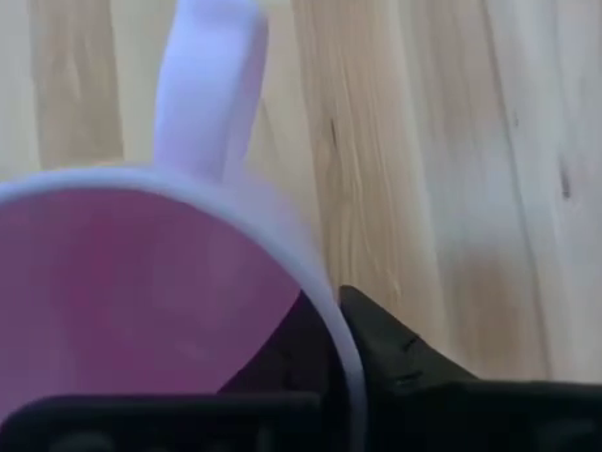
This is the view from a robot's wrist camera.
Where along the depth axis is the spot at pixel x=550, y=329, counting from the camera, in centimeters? 16.1 cm from the camera.
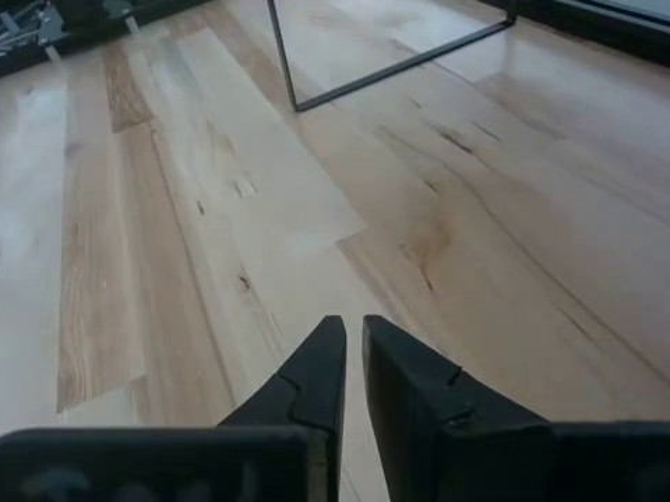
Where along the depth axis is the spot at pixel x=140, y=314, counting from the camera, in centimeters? 23.3 cm from the camera.
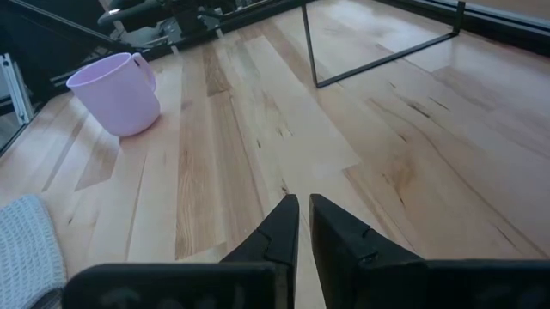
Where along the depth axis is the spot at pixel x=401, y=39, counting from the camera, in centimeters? 39.7 cm from the camera.
